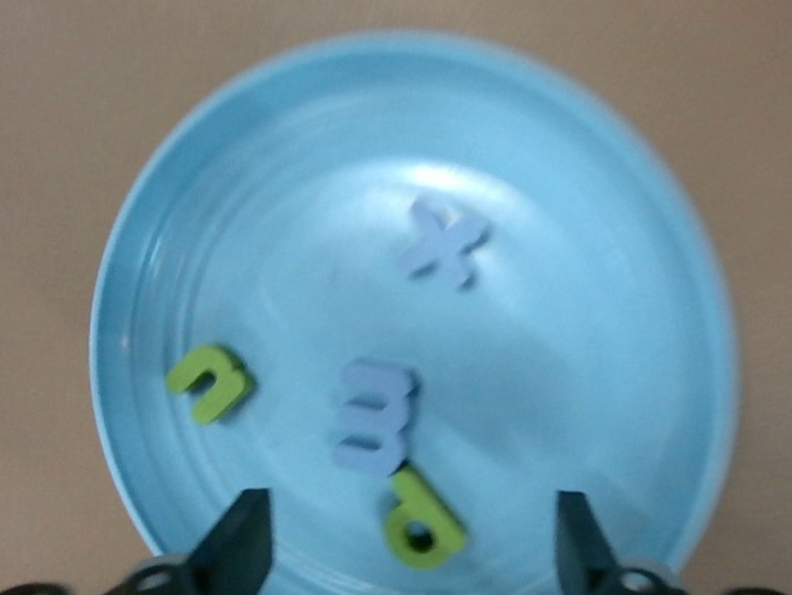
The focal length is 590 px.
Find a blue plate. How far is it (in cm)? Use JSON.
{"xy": [568, 396], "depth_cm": 18.2}
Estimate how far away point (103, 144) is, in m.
0.216
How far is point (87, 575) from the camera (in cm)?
23.3
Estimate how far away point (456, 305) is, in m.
0.188
